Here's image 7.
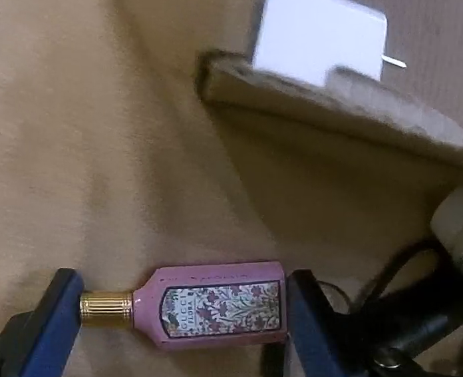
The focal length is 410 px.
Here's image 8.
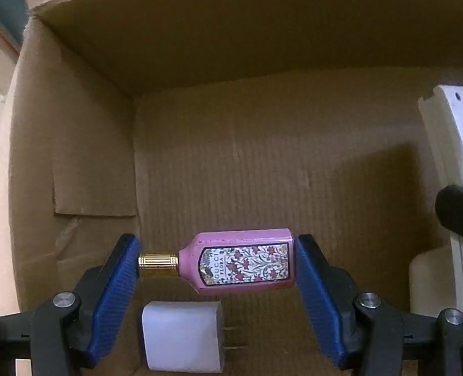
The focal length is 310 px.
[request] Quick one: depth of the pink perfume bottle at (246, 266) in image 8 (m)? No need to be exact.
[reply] Approximately 0.11 metres
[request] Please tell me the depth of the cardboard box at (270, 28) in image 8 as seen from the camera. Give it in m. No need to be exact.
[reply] Approximately 0.13 metres
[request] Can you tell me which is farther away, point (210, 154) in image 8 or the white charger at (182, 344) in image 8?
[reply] Point (210, 154) in image 8
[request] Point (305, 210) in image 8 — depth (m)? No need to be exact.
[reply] Approximately 0.17 metres
